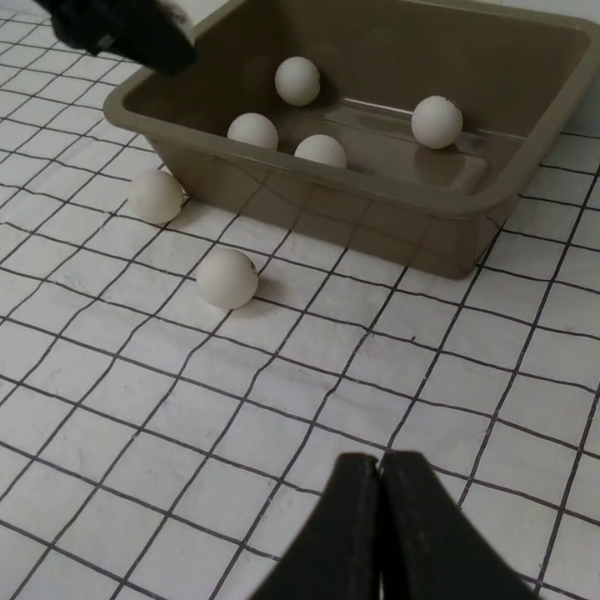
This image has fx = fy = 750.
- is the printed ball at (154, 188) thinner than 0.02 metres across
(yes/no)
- No.
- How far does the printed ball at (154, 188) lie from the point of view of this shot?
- Approximately 57.2 centimetres.
